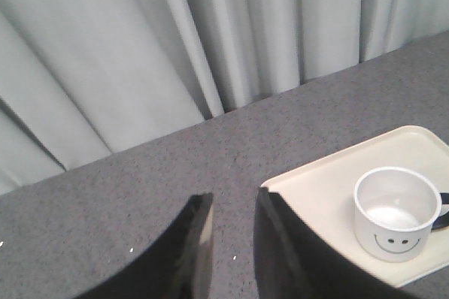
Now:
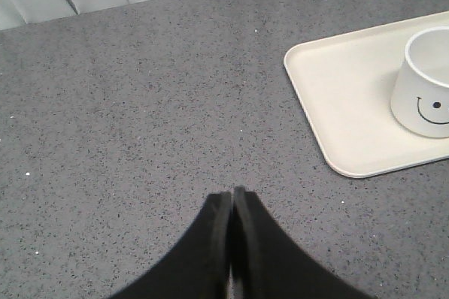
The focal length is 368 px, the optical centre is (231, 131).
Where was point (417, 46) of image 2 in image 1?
[365, 185]
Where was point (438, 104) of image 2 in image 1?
[392, 240]
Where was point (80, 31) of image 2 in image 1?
[71, 188]
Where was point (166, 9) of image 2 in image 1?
[147, 155]
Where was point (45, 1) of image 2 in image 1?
[37, 166]
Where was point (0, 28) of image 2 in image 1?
out of view
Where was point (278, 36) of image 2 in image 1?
[249, 170]
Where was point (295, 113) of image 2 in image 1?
hidden
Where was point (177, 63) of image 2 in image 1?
[162, 211]
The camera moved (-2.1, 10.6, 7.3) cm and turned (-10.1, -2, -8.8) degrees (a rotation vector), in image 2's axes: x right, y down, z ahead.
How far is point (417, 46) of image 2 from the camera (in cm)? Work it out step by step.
Match in image 1: (365, 185)
Lens distortion: small
Without the rotation = (365, 185) rotated by (10.1, 2, 8.8) degrees = (373, 141)
Parallax in y = 141 - 46 = 95 px
Pixels from centre = 141 - 131 = 10 px
Depth = (focal length * move down - pixels from centre * move ahead) / parallax = (368 * 10.6 - 10 * 7.3) / 95 = (3900.8 - 73) / 95 = 3827.8 / 95 = 40.3 cm
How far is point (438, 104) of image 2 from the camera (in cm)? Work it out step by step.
Match in image 1: (392, 240)
Lens distortion: small
Without the rotation = (392, 240) rotated by (10.1, 2, 8.8) degrees = (387, 197)
Parallax in y = 197 - 104 = 93 px
Pixels from centre = 197 - 131 = 66 px
Depth = (focal length * move down - pixels from centre * move ahead) / parallax = (368 * 10.6 - 66 * 7.3) / 93 = (3900.8 - 481.8) / 93 = 3419 / 93 = 36.8 cm
